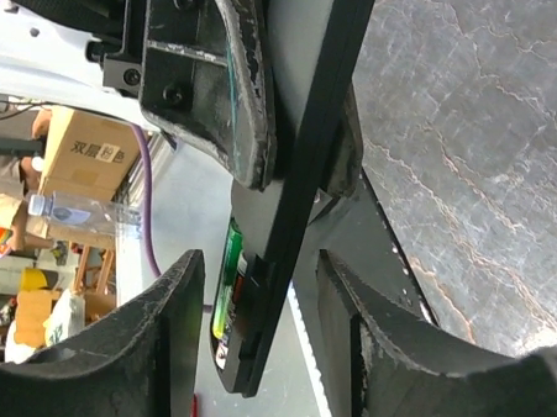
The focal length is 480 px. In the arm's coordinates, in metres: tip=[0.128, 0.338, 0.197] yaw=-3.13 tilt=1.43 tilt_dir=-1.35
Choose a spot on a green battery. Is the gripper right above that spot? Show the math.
Green battery: at (234, 246)
Where the gripper would land: (258, 259)
Gap right in the picture ≈ 0.008 m (as if seen from straight overhead; perspective puts the point's pixel left of the landing spot)
Gap up in the picture ≈ 0.000 m
Picture right, in the arm's axes = (cos(yaw), sin(yaw)) = (cos(-3.13), sin(-3.13)) = (-1.000, -0.012)
Picture up, in the arm's axes = (-sin(yaw), cos(yaw)) = (0.012, -1.000)
Move = gap right * picture right + gap up * picture up = 0.008 * (-1.000, -0.012) + 0.000 * (0.012, -1.000) = (-0.008, 0.000) m
Goal = tip + move = (0.128, 0.338) + (-0.008, 0.000) = (0.120, 0.338) m
Distance to move = sqrt((-0.008)^2 + 0.000^2) = 0.008 m
Lined up (within 0.02 m)? 0.008 < 0.02, so yes
